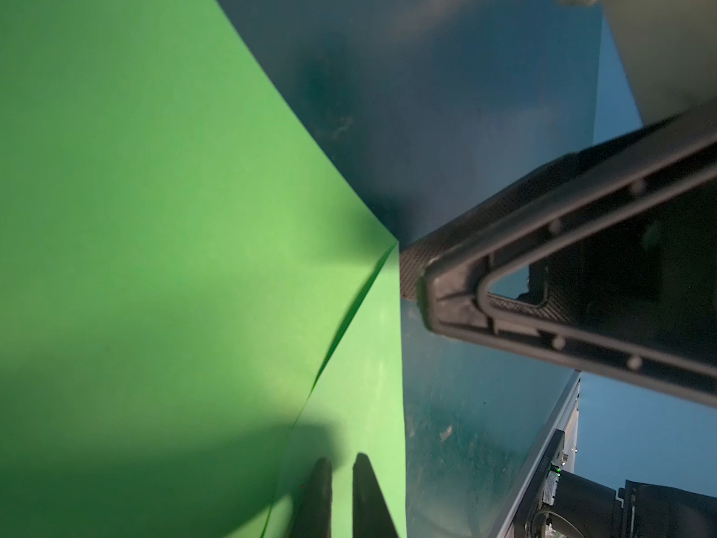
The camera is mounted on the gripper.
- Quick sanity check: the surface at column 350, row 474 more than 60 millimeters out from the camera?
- yes
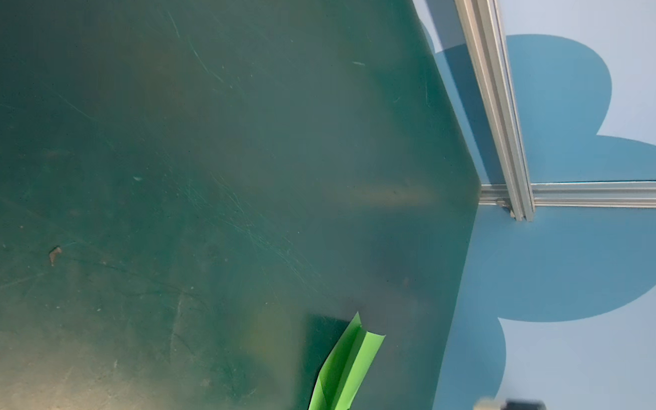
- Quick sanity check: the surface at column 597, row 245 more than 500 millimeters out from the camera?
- yes
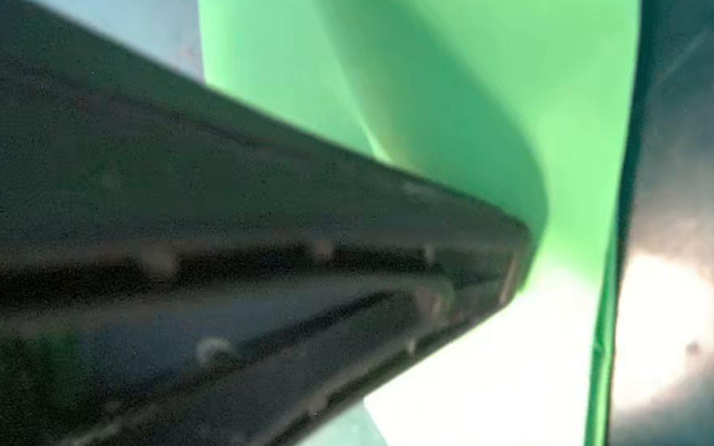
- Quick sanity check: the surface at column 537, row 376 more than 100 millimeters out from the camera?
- no
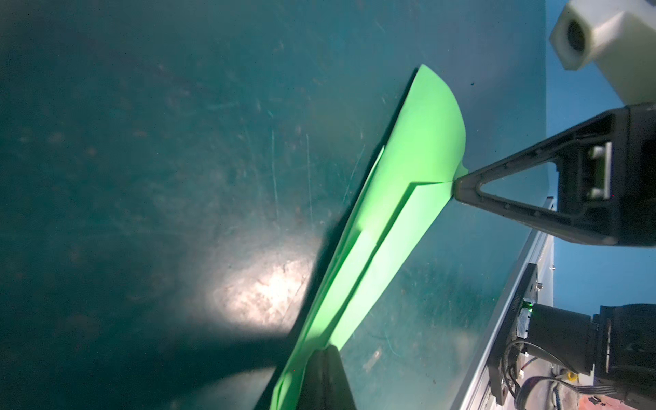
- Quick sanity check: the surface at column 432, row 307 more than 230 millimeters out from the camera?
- no
